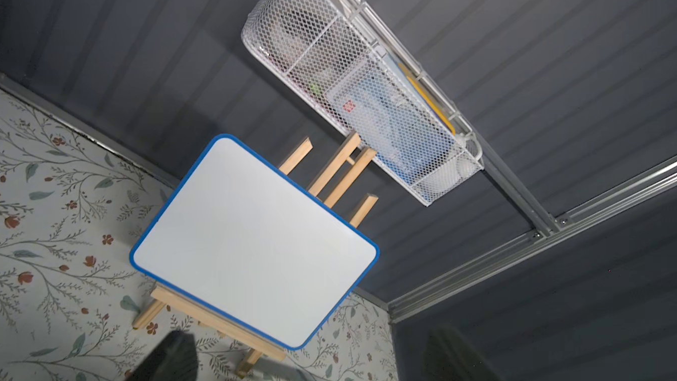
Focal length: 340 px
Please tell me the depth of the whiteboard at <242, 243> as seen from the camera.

Roughly 46.5 cm from the viewpoint.

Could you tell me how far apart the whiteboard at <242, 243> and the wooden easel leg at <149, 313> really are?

Best guess: 16.3 cm.

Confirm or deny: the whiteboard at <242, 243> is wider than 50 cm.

nope

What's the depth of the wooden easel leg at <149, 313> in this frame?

Around 47.2 cm.

